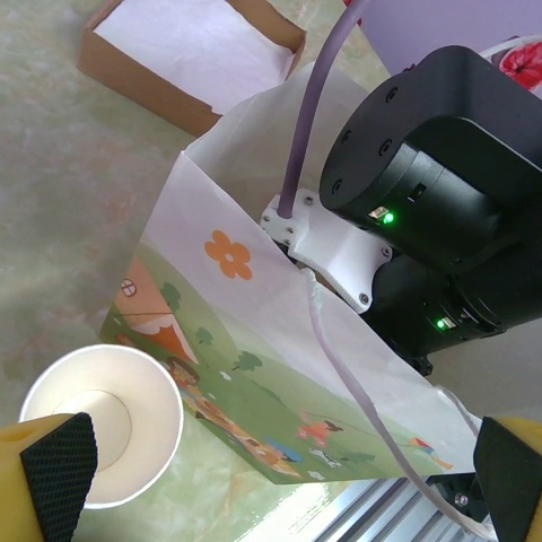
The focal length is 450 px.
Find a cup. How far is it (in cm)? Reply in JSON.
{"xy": [114, 383], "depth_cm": 32.6}
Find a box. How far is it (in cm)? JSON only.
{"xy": [102, 61], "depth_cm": 45.3}
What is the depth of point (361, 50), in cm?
72.3
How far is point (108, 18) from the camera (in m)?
0.487
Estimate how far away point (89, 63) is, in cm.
46.0
